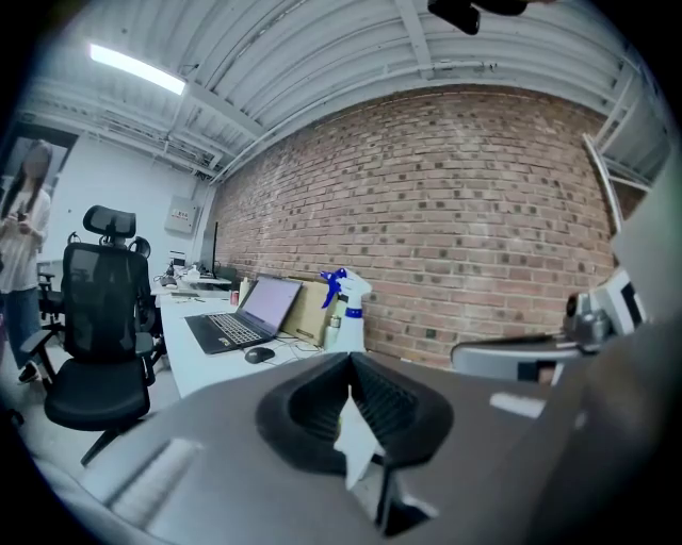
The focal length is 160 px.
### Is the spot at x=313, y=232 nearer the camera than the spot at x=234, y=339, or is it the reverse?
the spot at x=234, y=339

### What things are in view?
Laptop, mouse, spray bottle, office chair, desk, person, brick wall, ceiling light

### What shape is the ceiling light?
The ceiling light is a long, thin rectangle.

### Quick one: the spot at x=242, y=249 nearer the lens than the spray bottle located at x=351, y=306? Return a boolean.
false

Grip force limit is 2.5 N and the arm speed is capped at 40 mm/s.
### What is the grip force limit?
The grip force limit is 2.5 N.

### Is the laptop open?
Yes, it is open.

